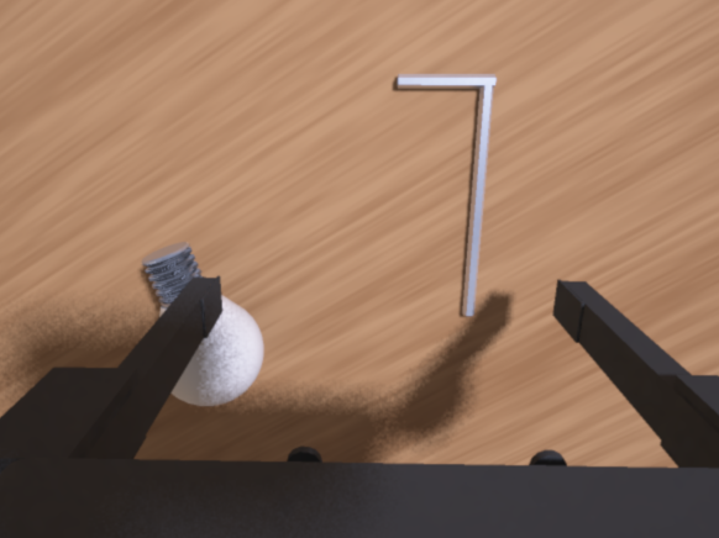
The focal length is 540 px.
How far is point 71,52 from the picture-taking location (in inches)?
6.83

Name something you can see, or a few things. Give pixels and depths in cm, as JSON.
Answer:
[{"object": "hex key", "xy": [479, 159], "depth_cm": 18.3}, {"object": "bulb", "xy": [225, 346], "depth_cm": 17.4}]

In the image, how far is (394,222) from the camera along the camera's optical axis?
7.63 inches

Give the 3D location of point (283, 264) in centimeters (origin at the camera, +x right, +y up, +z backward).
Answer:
(-2.8, 0.2, -19.9)

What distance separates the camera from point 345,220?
0.193 meters

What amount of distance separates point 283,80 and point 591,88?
0.101 metres

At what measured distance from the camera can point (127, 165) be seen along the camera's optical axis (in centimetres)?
18.6

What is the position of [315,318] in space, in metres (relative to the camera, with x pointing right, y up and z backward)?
(-0.017, -0.019, -0.206)

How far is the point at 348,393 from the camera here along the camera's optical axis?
8.57 inches

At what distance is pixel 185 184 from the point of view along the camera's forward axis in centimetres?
18.9

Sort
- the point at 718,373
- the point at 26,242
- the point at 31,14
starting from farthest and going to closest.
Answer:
the point at 718,373 → the point at 26,242 → the point at 31,14

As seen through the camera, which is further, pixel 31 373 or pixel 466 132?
pixel 31 373

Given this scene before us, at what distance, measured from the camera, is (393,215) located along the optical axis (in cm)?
19.3

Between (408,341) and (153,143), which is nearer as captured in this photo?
(153,143)

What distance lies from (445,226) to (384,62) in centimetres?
6.0

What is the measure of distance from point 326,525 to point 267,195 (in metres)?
0.144

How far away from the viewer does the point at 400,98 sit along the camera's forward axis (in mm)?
179
